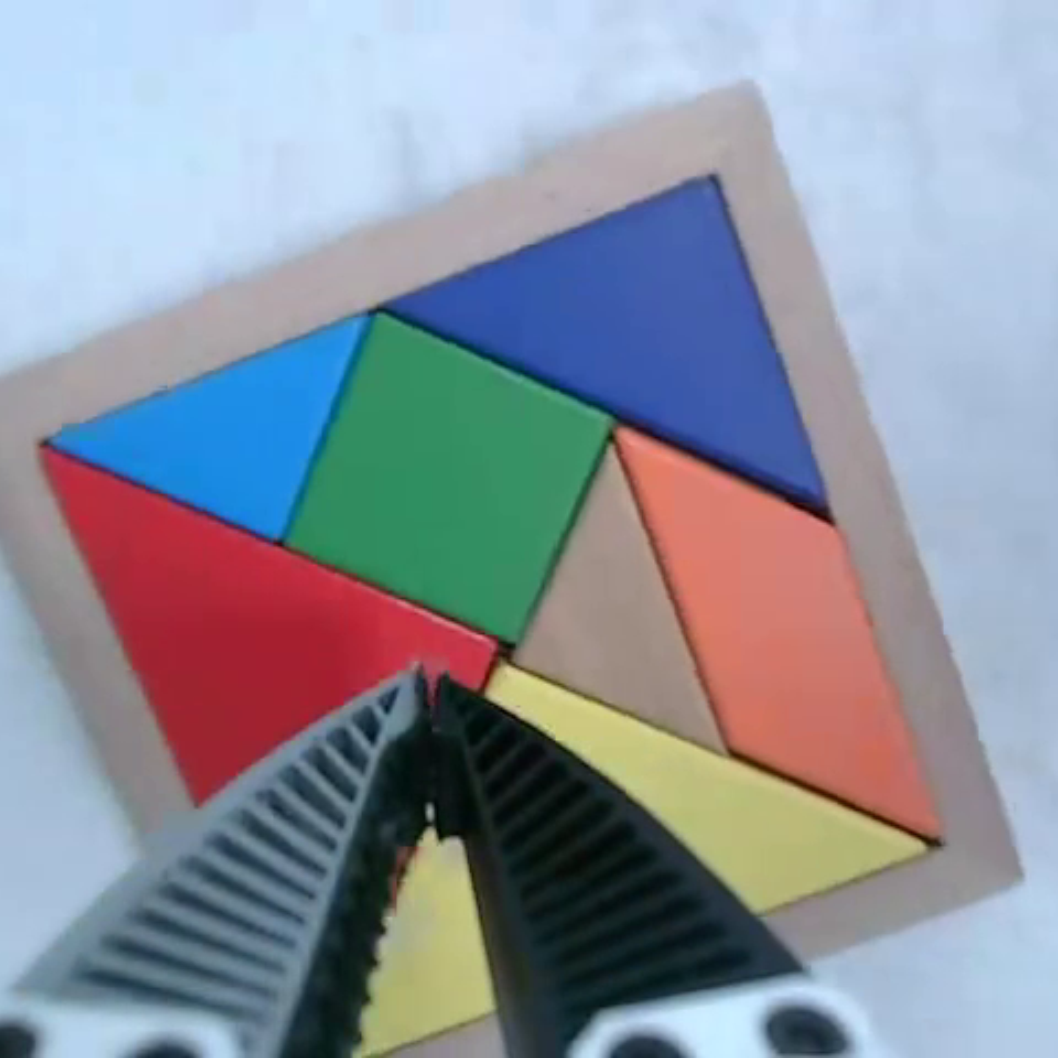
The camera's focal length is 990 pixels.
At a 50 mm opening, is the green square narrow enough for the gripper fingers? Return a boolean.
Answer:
True
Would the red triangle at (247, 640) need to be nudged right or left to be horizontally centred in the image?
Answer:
Right
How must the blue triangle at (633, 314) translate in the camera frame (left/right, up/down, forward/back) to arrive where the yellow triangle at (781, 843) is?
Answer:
23 mm to the right / 74 mm down / 11 mm forward
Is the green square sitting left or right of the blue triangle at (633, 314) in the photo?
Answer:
Left
